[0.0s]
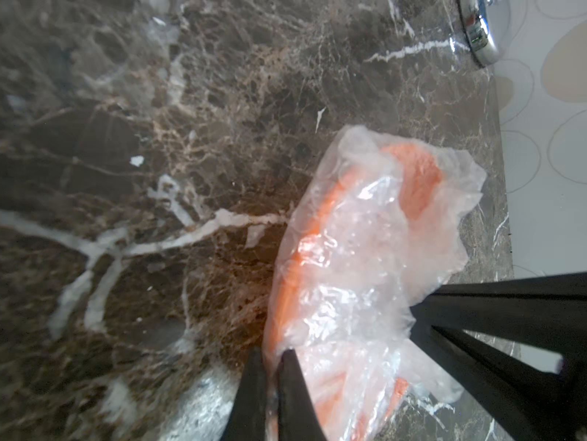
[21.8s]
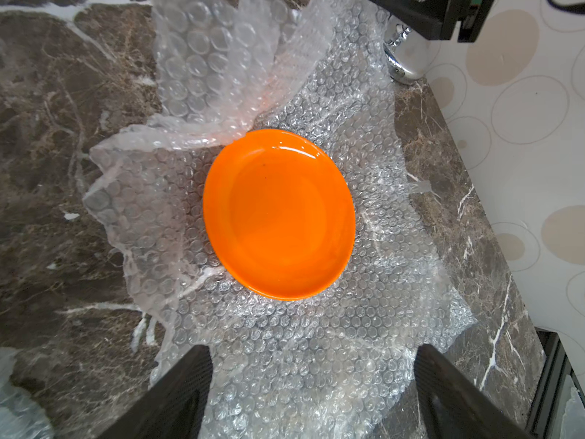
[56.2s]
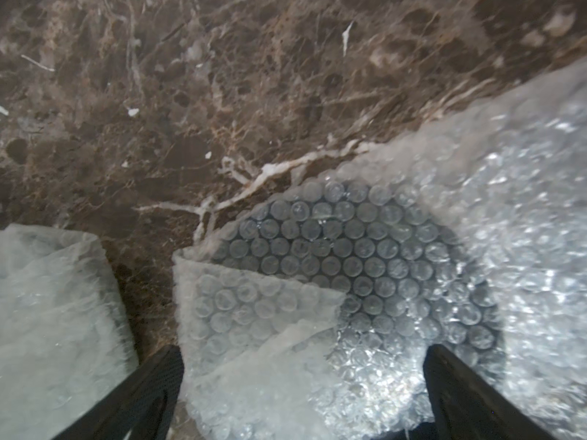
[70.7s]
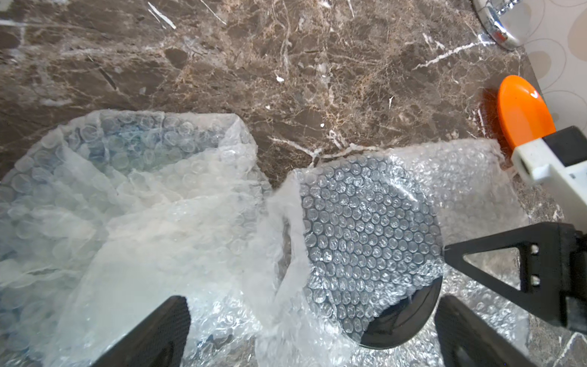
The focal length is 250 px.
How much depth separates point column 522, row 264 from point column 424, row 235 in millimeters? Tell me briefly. by 49 millimetres
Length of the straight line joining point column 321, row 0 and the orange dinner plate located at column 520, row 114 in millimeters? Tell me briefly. Approximately 366 millimetres.
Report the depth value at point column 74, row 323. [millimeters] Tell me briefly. 122 millimetres from the camera.
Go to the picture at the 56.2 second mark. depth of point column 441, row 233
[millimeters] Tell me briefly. Looks like 109 millimetres.
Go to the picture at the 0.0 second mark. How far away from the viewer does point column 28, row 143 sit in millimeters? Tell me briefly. Roughly 64 millimetres from the viewpoint.
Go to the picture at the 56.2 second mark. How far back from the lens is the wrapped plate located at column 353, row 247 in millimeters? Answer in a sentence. Its depth is about 120 millimetres.
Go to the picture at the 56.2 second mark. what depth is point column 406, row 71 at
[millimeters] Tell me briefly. 134 millimetres from the camera.
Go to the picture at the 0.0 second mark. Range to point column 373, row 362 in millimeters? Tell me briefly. Close to 123 millimetres.
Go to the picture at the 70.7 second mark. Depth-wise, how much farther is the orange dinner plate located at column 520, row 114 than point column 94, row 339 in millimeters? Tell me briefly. Close to 252 millimetres.
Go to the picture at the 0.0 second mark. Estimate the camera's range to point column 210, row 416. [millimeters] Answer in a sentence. That's 97 millimetres.
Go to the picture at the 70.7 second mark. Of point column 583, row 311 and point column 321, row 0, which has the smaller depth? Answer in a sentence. Point column 583, row 311 is nearer the lens.
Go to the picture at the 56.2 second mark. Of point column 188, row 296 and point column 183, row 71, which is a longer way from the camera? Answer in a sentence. It's point column 183, row 71.
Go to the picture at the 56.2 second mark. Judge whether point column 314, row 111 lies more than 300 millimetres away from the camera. No
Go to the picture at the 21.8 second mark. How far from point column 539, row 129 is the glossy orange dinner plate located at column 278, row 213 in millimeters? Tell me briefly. Roughly 488 millimetres.
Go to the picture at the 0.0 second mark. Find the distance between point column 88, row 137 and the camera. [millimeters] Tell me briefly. 74 millimetres or so.
